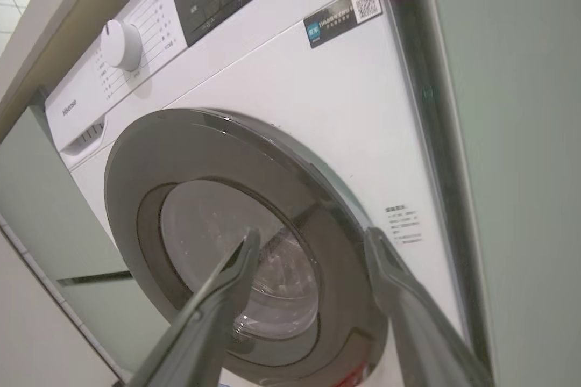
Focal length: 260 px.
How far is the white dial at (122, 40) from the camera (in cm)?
31.3
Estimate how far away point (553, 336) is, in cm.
29.9
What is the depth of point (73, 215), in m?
0.598
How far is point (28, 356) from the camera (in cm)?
82.6
